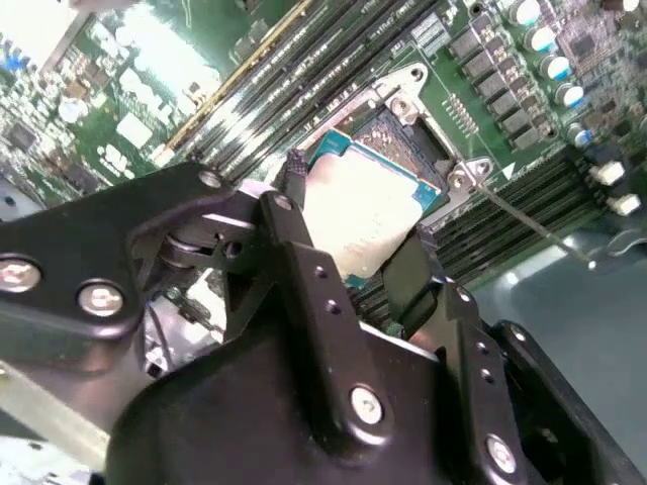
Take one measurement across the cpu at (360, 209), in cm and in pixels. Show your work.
Real span ≈ 4.4 cm
Edge pixels: (309, 167), (401, 243)
Span in the image = sqrt((401 - 309)^2 + (243 - 167)^2) = 119 px
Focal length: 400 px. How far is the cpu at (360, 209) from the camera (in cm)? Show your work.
Depth = focal length * real span / span in the image = 400 * 4.4 / 119 = 14.8 cm
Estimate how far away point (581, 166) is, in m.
0.175
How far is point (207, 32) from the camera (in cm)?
16.6
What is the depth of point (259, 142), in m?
0.188
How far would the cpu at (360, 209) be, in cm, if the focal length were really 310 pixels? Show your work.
Depth = focal length * real span / span in the image = 310 * 4.4 / 119 = 11.5 cm
